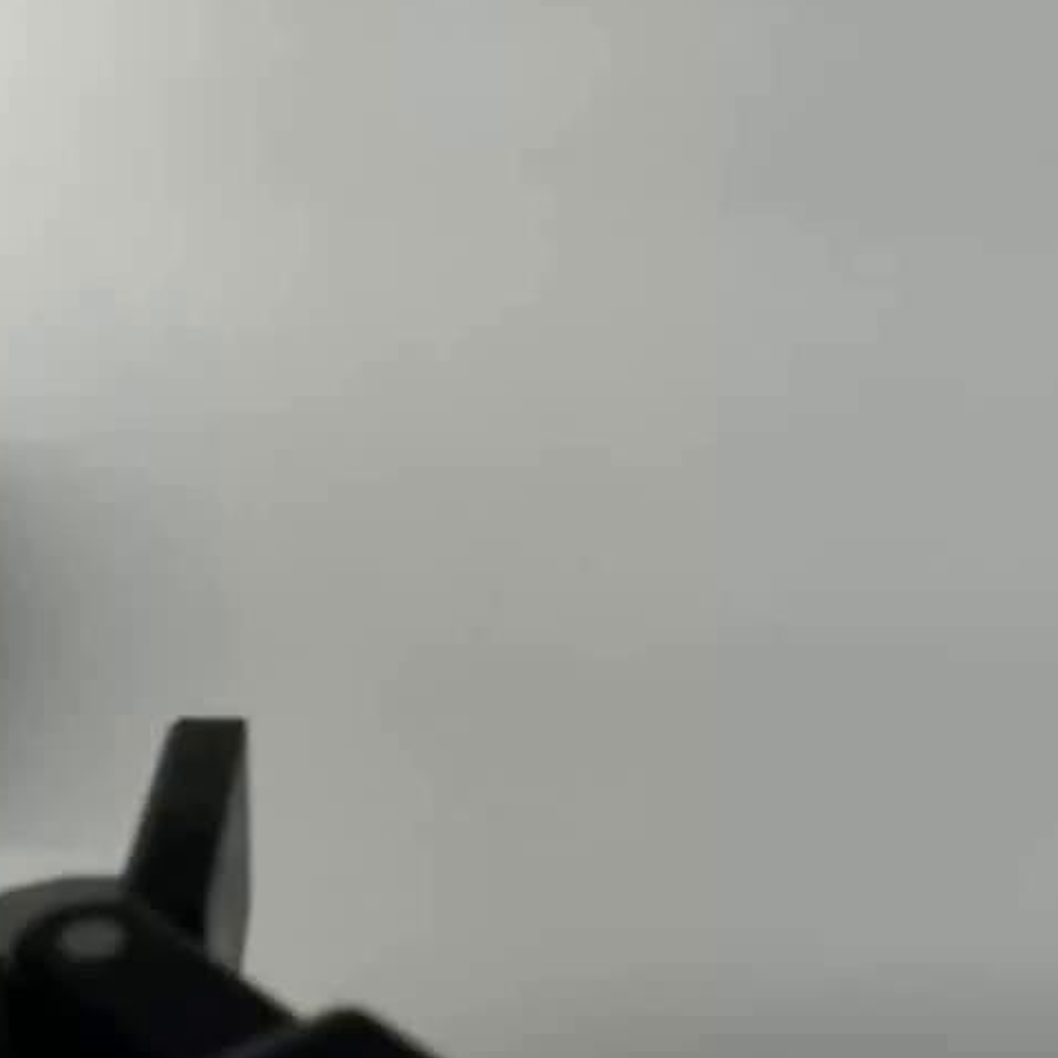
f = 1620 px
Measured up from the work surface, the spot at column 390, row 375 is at 0.0 centimeters.
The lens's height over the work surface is 42.2 centimeters.
